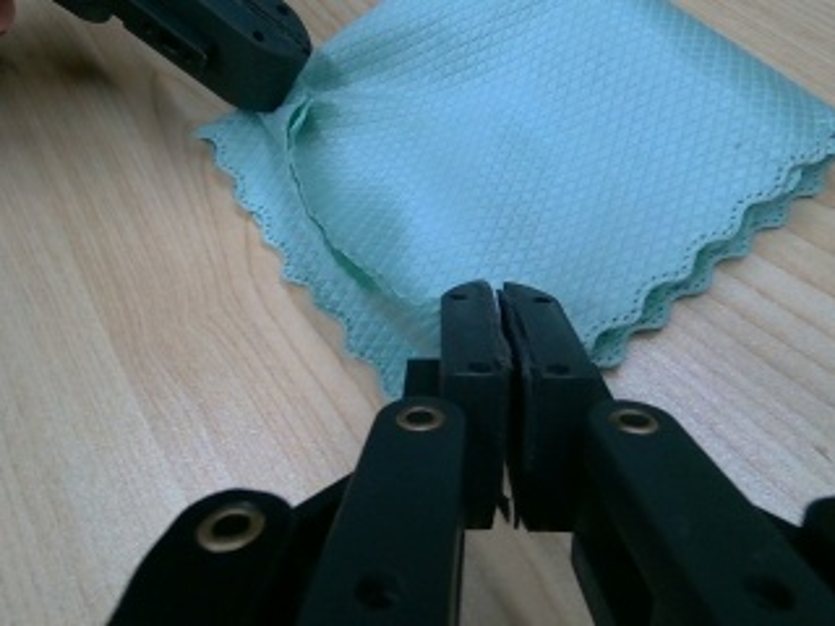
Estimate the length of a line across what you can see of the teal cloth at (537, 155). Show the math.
Physical span ≈ 12.2 cm
Opposite edges: (322, 307), (713, 33)
Span in the image = √((713 - 322)² + (307 - 33)²) = 477 px
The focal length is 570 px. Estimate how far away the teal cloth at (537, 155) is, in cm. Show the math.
Distance = focal length × physical span / span in the image = 570 × 12.2 / 477 = 14.6 cm
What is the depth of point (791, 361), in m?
0.12
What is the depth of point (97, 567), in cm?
11.1
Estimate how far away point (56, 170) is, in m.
0.17
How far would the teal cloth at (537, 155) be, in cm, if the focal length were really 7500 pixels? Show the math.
Distance = focal length × physical span / span in the image = 7500 × 12.2 / 477 = 191.8 cm
